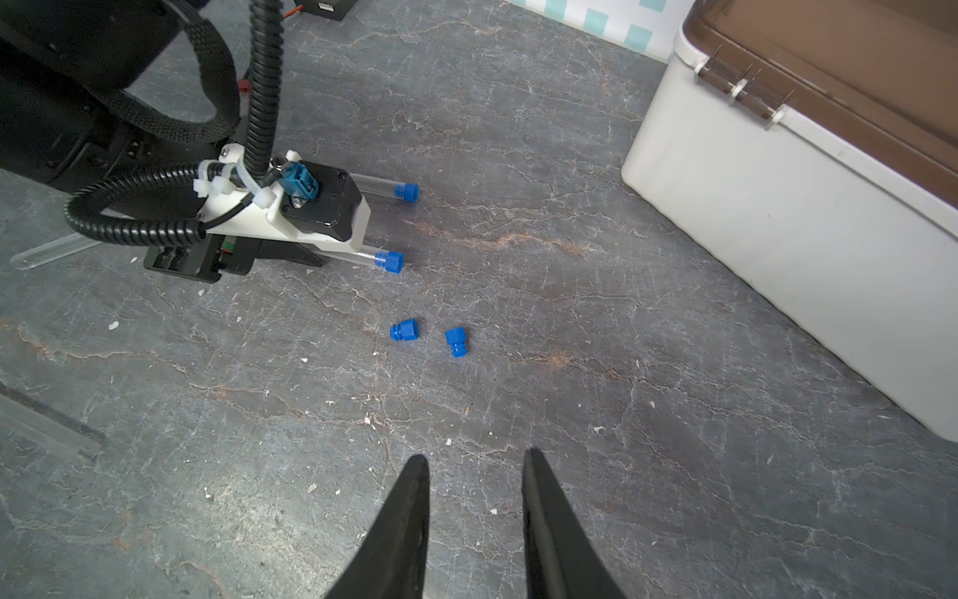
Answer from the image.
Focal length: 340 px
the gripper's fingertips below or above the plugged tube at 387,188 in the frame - Below.
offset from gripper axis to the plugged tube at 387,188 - 0.086 m left and 0.025 m up.
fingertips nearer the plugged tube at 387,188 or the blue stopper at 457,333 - The blue stopper.
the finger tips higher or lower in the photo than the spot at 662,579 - Higher.
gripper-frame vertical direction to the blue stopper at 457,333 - Down.
